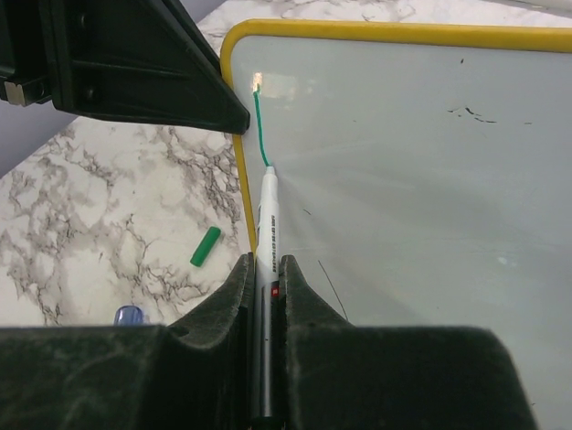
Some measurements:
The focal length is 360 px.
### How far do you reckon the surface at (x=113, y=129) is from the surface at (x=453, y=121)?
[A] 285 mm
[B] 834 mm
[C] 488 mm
[C]

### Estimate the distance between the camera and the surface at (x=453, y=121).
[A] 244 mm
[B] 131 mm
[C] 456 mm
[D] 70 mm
[B]

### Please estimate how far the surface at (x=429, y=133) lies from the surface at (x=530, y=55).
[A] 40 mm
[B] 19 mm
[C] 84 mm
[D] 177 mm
[A]

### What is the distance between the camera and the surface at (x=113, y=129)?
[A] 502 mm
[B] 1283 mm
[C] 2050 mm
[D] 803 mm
[A]

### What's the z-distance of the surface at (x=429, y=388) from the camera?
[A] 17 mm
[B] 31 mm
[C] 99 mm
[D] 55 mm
[B]

